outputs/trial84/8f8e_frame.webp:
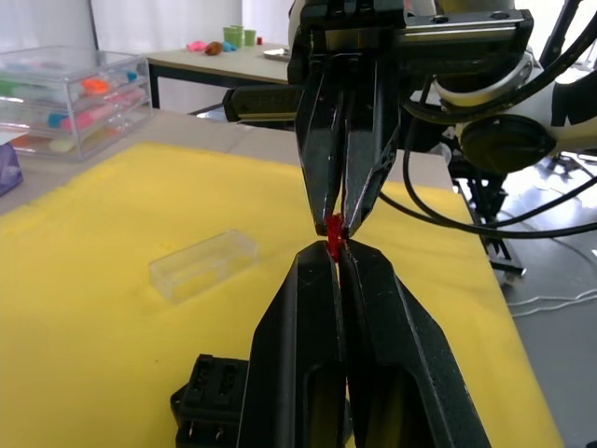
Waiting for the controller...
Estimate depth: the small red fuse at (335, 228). Somewhere near 9.2 centimetres.
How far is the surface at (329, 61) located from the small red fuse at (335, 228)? I'd say 7.6 centimetres.
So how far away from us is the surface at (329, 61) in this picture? Close to 13.7 centimetres.
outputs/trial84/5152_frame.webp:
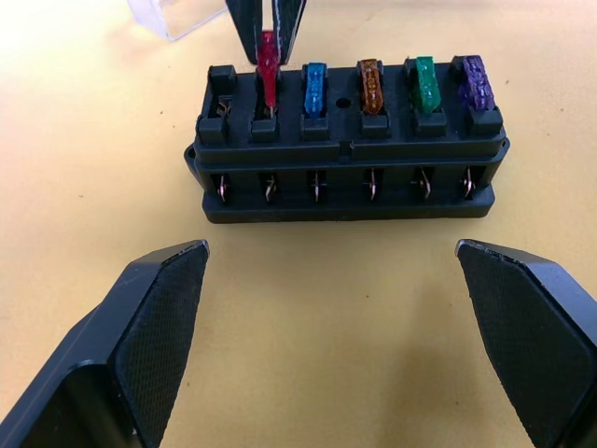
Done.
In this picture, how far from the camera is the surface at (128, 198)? Approximately 13.7 centimetres.
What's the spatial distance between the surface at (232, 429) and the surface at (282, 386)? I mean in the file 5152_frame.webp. Approximately 1.6 centimetres.
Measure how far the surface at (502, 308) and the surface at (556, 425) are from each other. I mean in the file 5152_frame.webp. Looks like 2.3 centimetres.
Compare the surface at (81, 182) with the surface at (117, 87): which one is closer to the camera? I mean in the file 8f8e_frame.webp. The closer one is the surface at (81, 182).
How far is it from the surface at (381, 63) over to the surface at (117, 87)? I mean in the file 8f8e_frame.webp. That's roughly 62.2 centimetres.
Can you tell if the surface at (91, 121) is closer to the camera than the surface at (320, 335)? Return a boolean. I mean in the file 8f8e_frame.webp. False
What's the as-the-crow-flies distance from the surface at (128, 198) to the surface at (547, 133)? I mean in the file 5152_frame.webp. I'd say 15.8 centimetres.
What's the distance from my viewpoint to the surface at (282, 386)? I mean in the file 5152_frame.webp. 9.7 centimetres or so.
